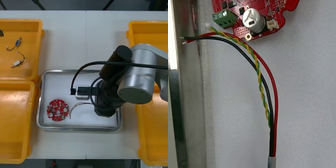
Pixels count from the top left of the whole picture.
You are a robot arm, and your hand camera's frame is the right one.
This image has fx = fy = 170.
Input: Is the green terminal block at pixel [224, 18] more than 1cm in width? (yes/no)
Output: yes
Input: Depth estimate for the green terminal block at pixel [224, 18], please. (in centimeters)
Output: It's 15.4cm away.
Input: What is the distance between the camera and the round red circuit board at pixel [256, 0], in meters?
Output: The round red circuit board at pixel [256, 0] sits about 0.154m away.
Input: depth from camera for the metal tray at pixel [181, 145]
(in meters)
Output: Roughly 0.161m from the viewpoint.
